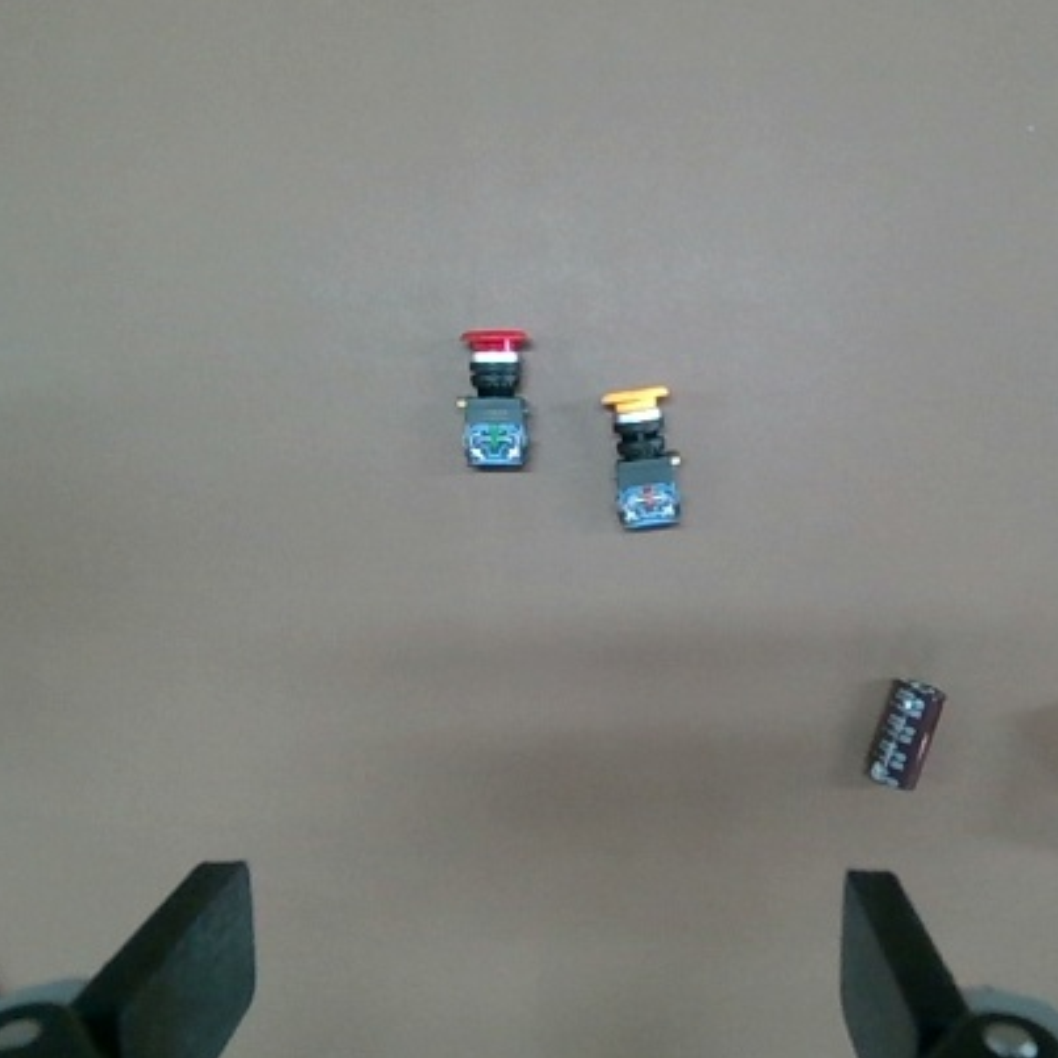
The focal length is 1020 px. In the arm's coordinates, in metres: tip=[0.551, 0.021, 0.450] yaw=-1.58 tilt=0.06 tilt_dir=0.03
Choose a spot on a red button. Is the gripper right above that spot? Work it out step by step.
Red button: at (492, 400)
Where the gripper would land: (601, 585)
Offset right in the image ≈ -0.060 m
Offset up in the image ≈ 0.109 m
Image right, in the arm's axes = (cos(yaw), sin(yaw)) = (cos(-1.58), sin(-1.58)) = (-0.009, -1.000)
Image up, in the arm's axes = (-sin(yaw), cos(yaw)) = (1.000, -0.009)
Move = offset right × image right + offset up × image up = -0.060 × (-0.009, -1.000) + 0.109 × (1.000, -0.009) = (0.110, 0.059) m
New position = tip + move = (0.551, 0.021) + (0.110, 0.059) = (0.661, 0.080) m
Length of the move = √(0.110² + 0.059²) = 0.125 m
Lined up (within 0.02 m)? 0.125 ≥ 0.02, so no
